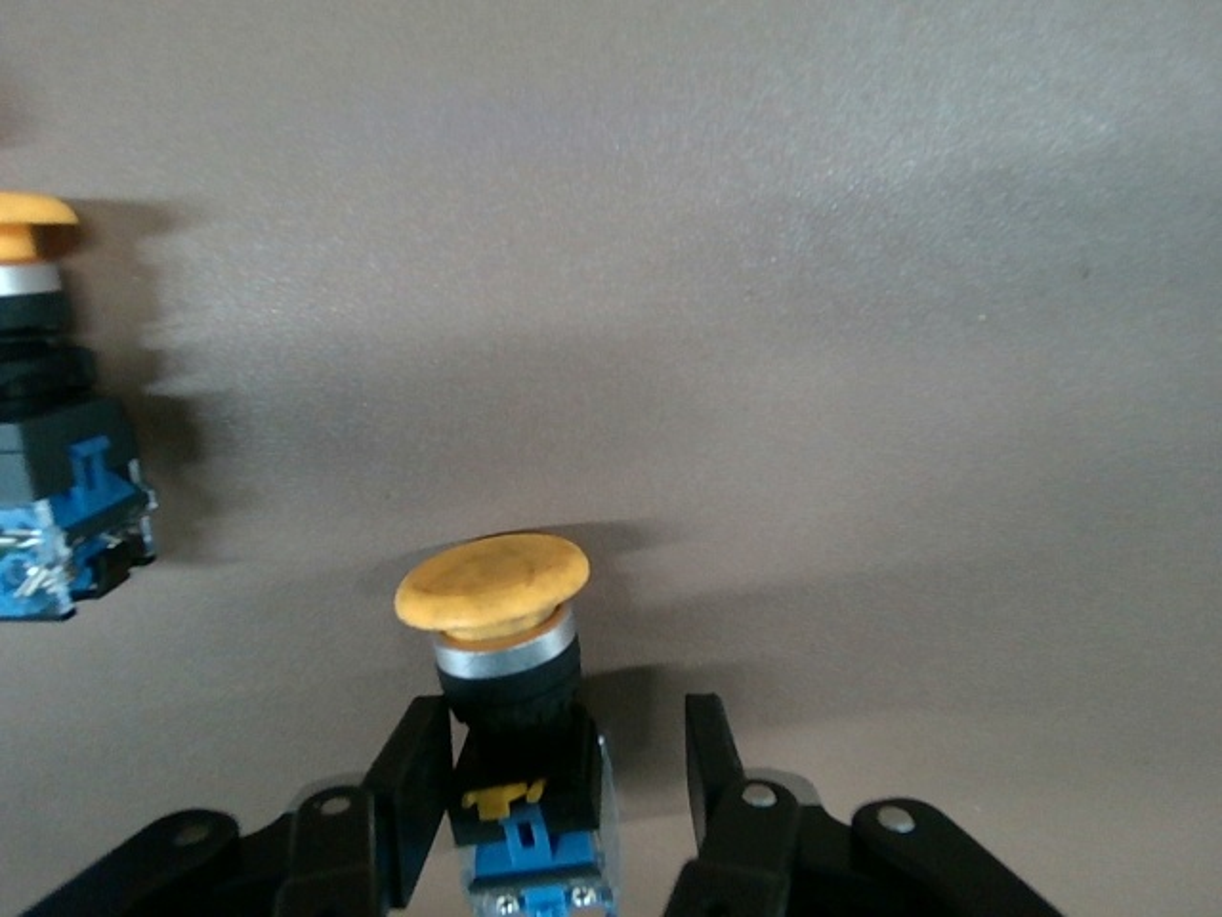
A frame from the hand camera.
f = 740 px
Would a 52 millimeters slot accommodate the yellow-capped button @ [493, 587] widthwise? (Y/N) Y
